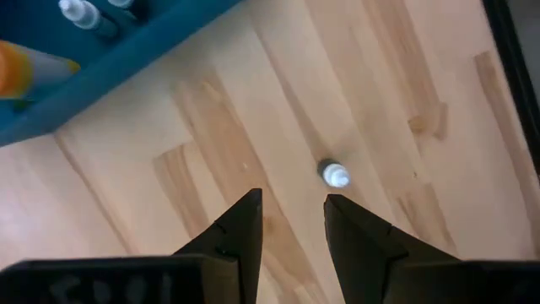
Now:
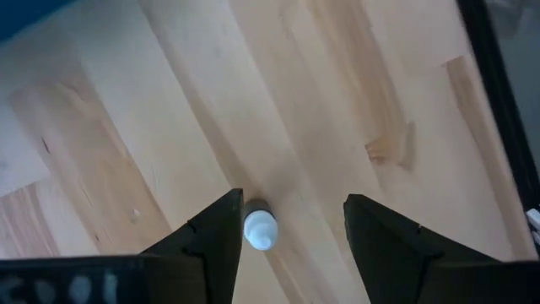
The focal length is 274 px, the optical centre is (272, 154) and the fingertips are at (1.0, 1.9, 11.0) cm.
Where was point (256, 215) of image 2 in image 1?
[333, 166]
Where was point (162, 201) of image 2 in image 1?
[262, 158]
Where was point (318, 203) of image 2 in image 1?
[371, 162]
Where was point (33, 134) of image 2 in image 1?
[182, 113]
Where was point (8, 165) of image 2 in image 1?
[167, 133]
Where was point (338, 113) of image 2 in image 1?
[388, 97]
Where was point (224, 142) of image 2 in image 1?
[307, 118]
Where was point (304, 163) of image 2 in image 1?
[362, 133]
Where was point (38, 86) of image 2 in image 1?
[185, 81]
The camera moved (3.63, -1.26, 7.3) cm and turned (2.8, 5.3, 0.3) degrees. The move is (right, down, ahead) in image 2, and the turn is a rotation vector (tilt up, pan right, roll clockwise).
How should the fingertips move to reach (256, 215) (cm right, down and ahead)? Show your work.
Match in image 1: (333, 166)
Lens distortion: small
With the camera's turn undone = (333, 166) rotated by (-2.8, -5.3, -0.3) degrees = (307, 179)
Parallax in x = 307 − 256 = 51 px
Pixels from centre = 307 − 272 = 35 px
Depth = (focal length × move right − pixels from centre × move ahead) ÷ parallax = (274 × 3.63 − 35 × 7.3) ÷ 51 = (994.62 − 255.5) ÷ 51 = 739.12 ÷ 51 = 14.5 cm
Right of the camera = (x − centre x) × depth ÷ focal length = (256 − 272) × 14.5 ÷ 274 = -0.8 cm
Down from the camera = (y − centre y) × depth ÷ focal length = (215 − 154) × 14.5 ÷ 274 = 3.2 cm
Offset = (right, down, depth) − fingertips = (-0.8, 3.2, 14.5) − (1.0, 1.9, 11.0) = (-1.8, 1.3, 3.5) cm
Between the fingers? no
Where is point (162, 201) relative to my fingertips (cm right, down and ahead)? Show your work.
Match in image 1: (262, 158)
Lens distortion: small
With the camera's turn undone = (262, 158) rotated by (-2.8, -5.3, -0.3) degrees = (236, 172)
Parallax in x = 236 − 162 = 74 px
Pixels from centre = 236 − 272 = -36 px
Depth = (focal length × move right − pixels from centre × move ahead) ÷ parallax = (274 × 3.63 − (-36) × 7.3) ÷ 74 = (994.62 − (-262.8)) ÷ 74 = 1257.42 ÷ 74 = 17.0 cm
Right of the camera = (x − centre x) × depth ÷ focal length = (162 − 272) × 17.0 ÷ 274 = -6.8 cm
Down from the camera = (y − centre y) × depth ÷ focal length = (201 − 154) × 17.0 ÷ 274 = 2.9 cm
Offset = (right, down, depth) − fingertips = (-6.8, 2.9, 17.0) − (1.0, 1.9, 11.0) = (-7.8, 1.0, 6.0) cm
Between the fingers? no
